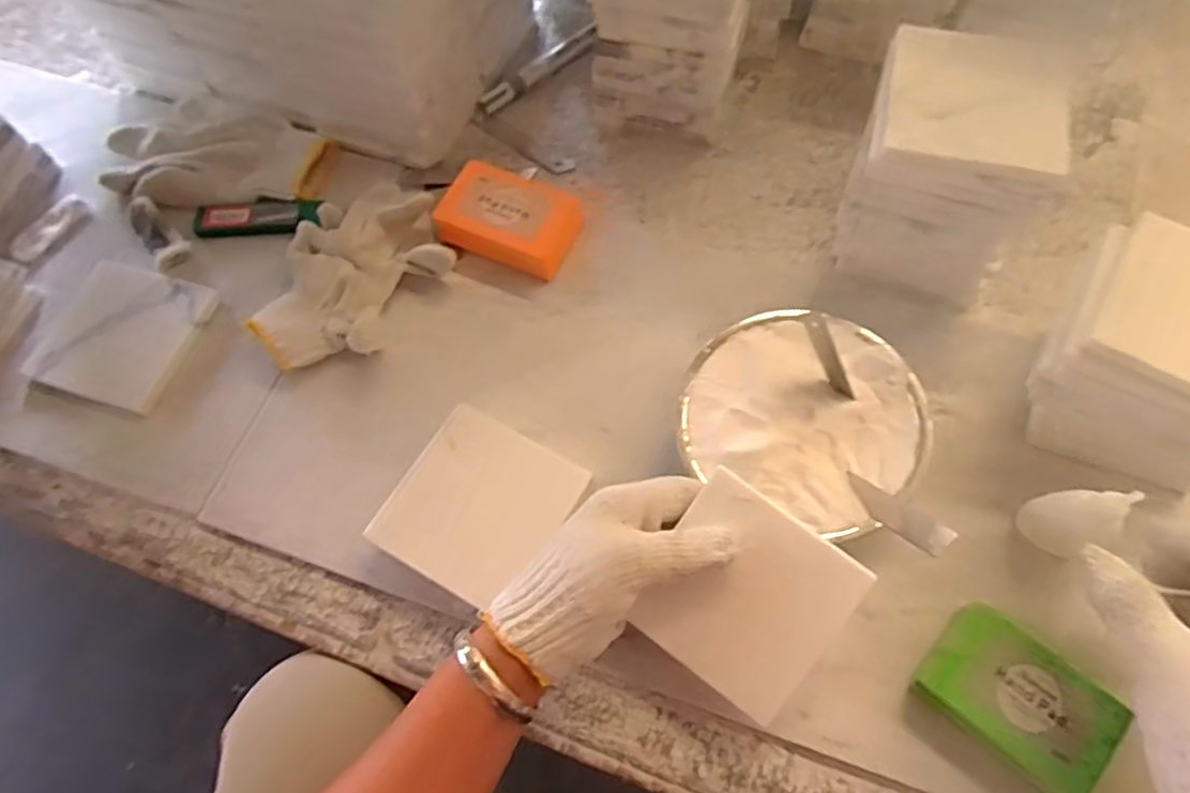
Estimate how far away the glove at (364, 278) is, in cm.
51.0
